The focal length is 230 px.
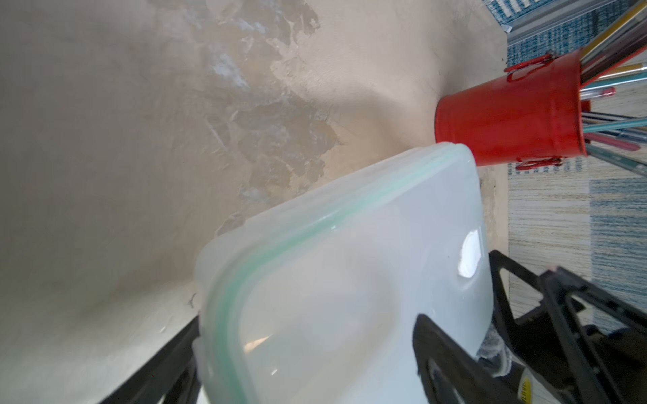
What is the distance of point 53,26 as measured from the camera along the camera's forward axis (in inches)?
3.73

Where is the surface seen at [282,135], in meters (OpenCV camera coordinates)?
(-0.021, -0.039, 0.156)

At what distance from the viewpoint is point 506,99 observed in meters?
0.23

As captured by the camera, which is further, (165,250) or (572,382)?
(572,382)

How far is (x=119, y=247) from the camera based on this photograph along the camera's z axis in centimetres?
10.6

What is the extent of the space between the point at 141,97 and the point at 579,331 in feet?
0.90

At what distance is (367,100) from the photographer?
0.21 metres

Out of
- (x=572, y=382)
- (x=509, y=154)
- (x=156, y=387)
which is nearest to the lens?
(x=156, y=387)

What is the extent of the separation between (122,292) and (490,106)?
13.04 inches

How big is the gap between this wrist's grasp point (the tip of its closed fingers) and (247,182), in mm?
85

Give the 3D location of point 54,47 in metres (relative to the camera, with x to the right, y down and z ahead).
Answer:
(-0.109, -0.059, 0.095)

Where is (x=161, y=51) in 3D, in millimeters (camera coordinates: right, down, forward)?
(-78, -70, 116)

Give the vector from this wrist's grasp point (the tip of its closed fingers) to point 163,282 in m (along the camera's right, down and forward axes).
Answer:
(-0.076, -0.009, 0.020)

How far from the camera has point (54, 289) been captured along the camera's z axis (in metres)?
0.09

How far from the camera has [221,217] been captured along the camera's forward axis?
0.13m

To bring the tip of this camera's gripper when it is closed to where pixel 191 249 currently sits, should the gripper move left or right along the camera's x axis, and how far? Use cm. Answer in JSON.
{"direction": "left", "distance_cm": 6.6}

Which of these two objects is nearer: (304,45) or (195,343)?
(195,343)

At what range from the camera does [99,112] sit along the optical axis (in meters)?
0.10

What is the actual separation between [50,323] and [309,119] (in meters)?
0.17

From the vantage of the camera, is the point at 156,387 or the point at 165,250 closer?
the point at 156,387

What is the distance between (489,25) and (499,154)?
1.010 ft

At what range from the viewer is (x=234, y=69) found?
0.14 m

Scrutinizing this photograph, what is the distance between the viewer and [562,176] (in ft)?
1.39

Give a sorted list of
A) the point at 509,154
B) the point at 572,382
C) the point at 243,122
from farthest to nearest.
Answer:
the point at 509,154 → the point at 572,382 → the point at 243,122

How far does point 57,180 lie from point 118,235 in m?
0.03

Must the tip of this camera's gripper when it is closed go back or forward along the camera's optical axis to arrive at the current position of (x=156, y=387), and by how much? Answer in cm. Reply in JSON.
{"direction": "back", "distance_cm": 3.1}

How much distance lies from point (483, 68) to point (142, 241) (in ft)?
1.67
